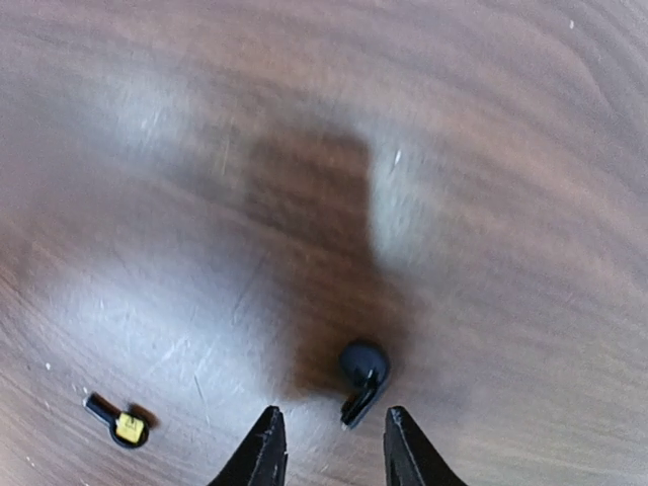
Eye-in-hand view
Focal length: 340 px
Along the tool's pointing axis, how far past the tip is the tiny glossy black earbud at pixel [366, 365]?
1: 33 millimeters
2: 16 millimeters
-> 2
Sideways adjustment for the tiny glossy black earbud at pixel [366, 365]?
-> Right: 10 millimeters.
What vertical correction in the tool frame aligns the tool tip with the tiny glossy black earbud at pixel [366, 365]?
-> Up: 10 millimeters.
